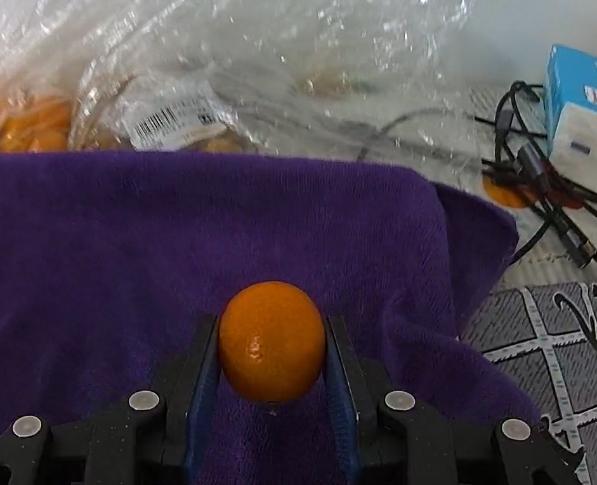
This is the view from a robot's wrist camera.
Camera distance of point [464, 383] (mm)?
103 mm

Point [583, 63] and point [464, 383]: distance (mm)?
296 mm

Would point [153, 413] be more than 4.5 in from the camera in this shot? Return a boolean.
False

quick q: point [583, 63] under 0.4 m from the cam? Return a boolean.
True

